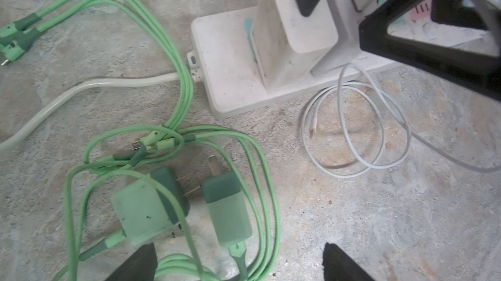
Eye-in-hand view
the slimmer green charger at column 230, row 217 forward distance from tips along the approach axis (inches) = 1.8
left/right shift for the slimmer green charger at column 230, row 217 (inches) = 0.2 left
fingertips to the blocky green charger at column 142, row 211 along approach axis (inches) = 2.0
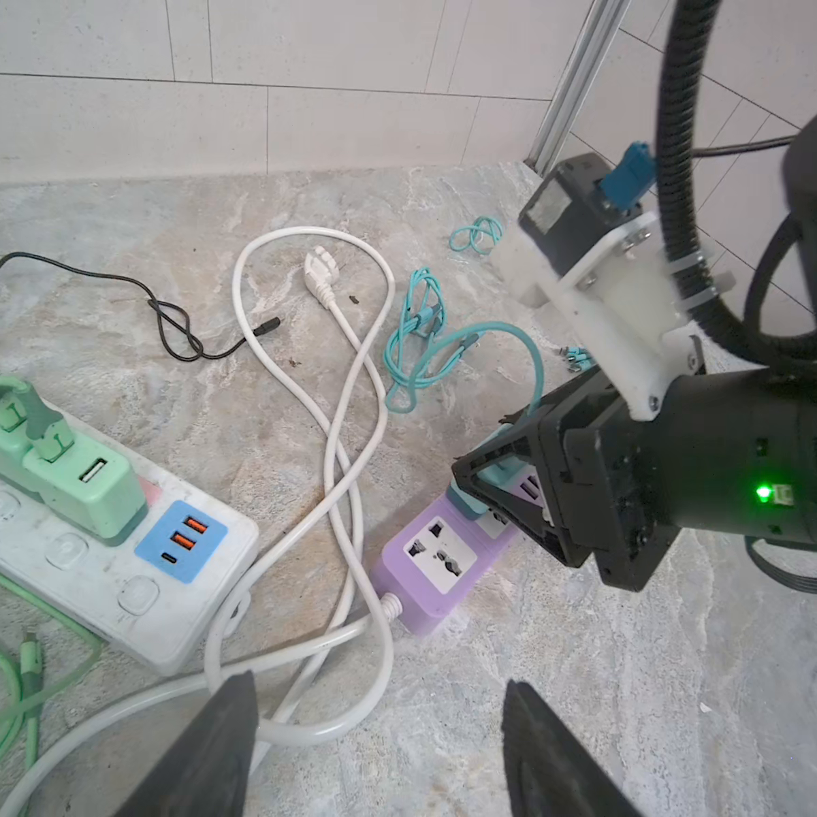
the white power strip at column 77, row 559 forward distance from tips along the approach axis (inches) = 4.5
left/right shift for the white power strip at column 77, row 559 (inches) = 5.6 left
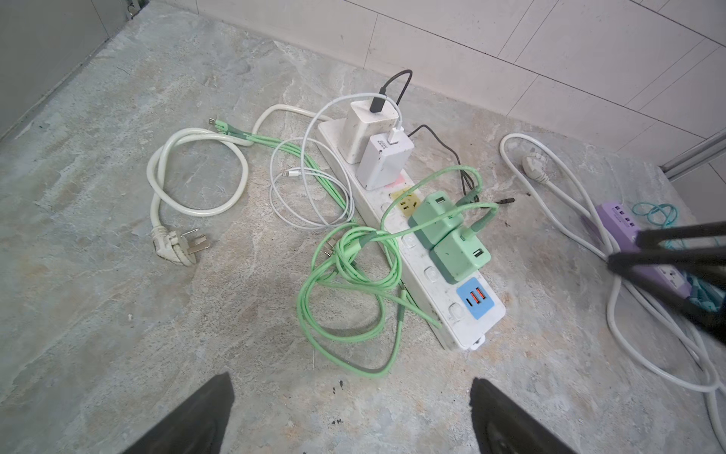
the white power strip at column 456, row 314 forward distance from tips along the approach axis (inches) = 5.3
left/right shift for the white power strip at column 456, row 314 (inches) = 4.3 right
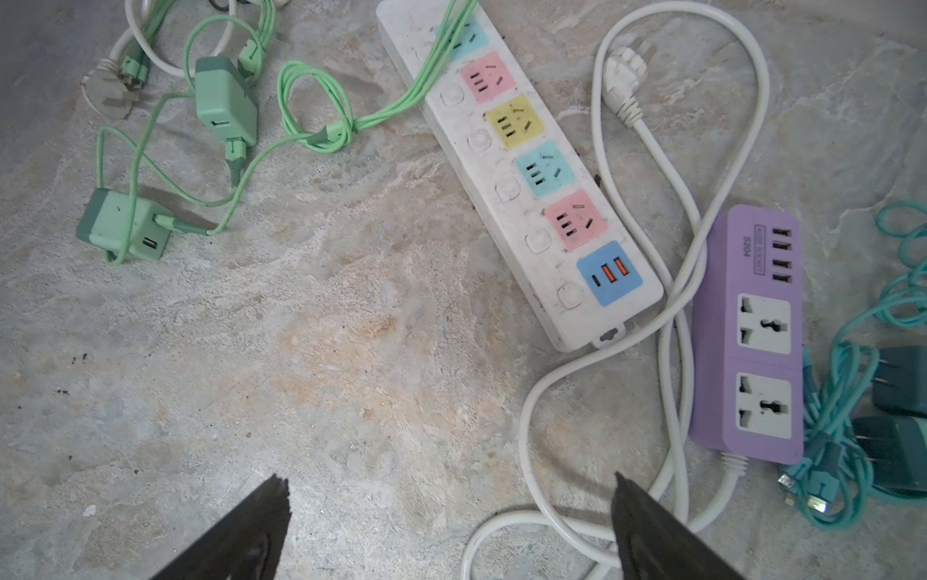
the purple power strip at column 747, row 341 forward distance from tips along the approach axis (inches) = 4.8
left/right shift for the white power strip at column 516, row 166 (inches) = 2.2 right
